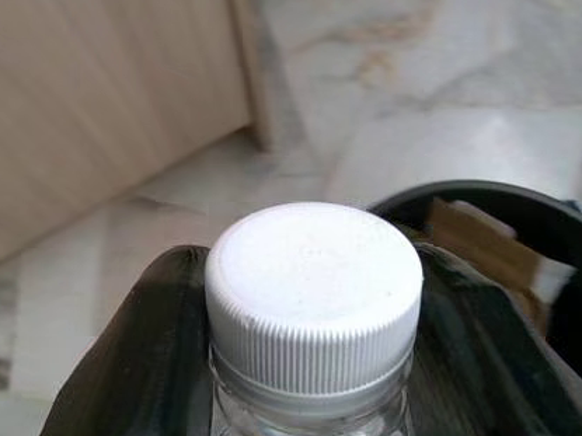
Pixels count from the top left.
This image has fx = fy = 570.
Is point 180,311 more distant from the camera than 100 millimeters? No.
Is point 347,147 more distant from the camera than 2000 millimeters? No.
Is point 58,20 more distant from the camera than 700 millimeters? No.
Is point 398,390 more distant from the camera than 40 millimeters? Yes.
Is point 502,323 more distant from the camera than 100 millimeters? No.
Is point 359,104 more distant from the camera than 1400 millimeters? No.
